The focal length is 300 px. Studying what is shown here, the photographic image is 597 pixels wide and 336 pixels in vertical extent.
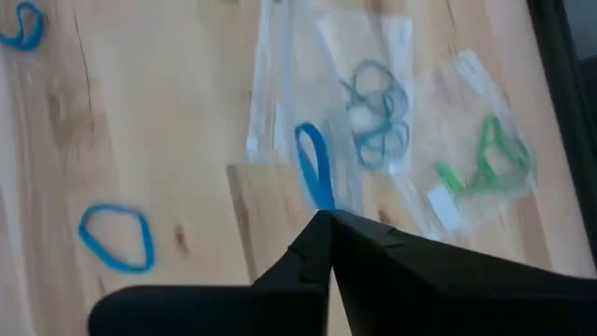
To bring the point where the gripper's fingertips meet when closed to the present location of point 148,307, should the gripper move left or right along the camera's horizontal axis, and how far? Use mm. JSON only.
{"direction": "left", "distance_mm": 28}

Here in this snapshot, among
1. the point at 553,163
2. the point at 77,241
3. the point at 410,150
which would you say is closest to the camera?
the point at 77,241

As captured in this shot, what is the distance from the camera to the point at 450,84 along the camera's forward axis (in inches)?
12.33

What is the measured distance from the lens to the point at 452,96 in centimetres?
31.3

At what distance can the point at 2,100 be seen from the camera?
248 millimetres

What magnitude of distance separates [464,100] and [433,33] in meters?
0.077

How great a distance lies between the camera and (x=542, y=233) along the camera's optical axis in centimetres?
31.7

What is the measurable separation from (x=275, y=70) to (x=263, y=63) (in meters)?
0.013

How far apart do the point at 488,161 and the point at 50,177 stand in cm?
40.5

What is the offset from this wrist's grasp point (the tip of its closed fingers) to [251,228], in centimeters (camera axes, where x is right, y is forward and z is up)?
(-5.5, 16.2, -3.3)

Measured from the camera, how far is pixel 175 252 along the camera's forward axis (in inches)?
10.22

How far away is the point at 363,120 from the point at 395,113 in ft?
0.112

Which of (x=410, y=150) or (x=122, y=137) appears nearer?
(x=122, y=137)

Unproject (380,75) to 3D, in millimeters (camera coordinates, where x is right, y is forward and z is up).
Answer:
(79, 301, 94)

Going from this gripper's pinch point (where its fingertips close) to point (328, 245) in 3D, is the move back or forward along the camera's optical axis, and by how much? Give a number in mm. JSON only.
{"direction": "back", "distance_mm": 34}

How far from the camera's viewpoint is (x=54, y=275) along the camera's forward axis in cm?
24.4

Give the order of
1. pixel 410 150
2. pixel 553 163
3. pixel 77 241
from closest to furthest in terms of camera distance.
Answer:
pixel 77 241, pixel 410 150, pixel 553 163

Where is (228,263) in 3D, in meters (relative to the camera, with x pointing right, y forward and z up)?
(-0.064, 0.265, -0.082)

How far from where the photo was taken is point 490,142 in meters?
0.313

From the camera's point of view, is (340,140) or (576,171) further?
(576,171)

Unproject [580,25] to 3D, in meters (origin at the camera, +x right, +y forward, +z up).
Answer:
(0.299, 0.322, 0.154)

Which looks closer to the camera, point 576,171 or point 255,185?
point 255,185

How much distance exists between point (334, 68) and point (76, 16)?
0.768ft

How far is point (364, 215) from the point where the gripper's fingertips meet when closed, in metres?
0.187

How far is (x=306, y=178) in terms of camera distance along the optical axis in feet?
0.925

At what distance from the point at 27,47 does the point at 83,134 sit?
8.7 cm

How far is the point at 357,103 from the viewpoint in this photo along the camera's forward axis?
0.295 m
